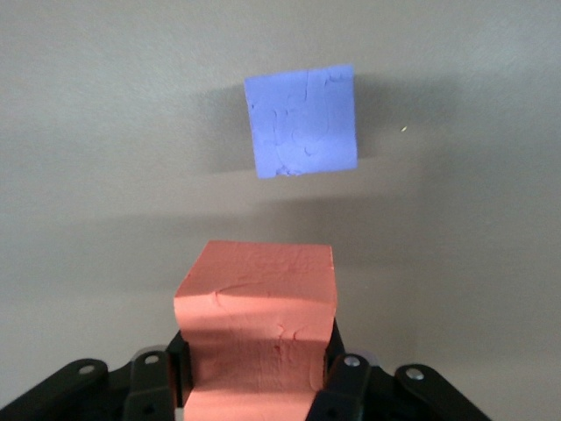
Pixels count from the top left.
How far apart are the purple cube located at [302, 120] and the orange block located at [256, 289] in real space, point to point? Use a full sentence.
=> The 3D distance between the purple cube located at [302, 120] and the orange block located at [256, 289] comes to 0.107 m.
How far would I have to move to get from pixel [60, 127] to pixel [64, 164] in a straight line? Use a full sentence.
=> Taking depth into account, pixel [60, 127] and pixel [64, 164] are 0.028 m apart.
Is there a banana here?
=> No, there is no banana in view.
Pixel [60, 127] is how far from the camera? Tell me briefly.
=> Pixel [60, 127] has a depth from the camera of 0.250 m.
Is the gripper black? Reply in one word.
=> Yes
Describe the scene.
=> A black gripper holds a salmon-orange block with a wrinkled surface at the bottom of the view. Beyond it, a blue block rests on a plain grey surface with soft shadows around it.
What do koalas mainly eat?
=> Koalas mainly eat eucalyptus leaves.
